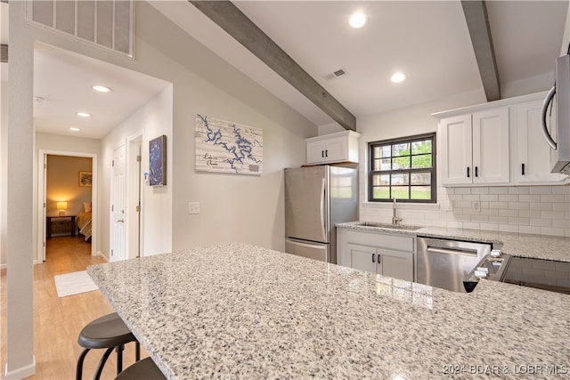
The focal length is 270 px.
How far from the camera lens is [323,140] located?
3932 millimetres

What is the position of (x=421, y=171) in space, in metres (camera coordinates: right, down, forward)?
(1.72, -0.24, 3.39)

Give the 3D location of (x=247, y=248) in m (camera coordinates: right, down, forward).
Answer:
(-0.22, 0.34, 1.55)

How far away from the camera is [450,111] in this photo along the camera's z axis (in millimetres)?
2754

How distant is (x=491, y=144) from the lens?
2553mm

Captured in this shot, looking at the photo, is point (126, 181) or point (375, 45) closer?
point (375, 45)

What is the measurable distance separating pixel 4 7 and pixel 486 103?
434 centimetres

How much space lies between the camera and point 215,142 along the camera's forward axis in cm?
304

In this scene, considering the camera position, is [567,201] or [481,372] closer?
[481,372]

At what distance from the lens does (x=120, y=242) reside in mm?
4125

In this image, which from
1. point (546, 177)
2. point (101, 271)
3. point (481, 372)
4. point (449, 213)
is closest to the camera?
point (481, 372)

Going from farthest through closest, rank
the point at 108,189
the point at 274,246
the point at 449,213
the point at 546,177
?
the point at 108,189, the point at 274,246, the point at 449,213, the point at 546,177

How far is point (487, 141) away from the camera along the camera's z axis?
257cm

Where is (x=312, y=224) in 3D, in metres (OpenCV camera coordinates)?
(0.35, 0.45, 3.45)

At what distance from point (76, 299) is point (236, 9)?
12.3 feet

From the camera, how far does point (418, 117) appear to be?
10.9 feet

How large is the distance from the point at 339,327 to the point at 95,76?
311 centimetres

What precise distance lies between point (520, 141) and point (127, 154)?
4.63 m

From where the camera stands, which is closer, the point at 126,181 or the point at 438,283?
the point at 438,283

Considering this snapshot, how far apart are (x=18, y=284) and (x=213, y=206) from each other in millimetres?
1638

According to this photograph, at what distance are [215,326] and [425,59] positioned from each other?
2976 millimetres

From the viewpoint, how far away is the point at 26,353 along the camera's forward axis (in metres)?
1.96

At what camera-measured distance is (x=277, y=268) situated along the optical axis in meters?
1.15
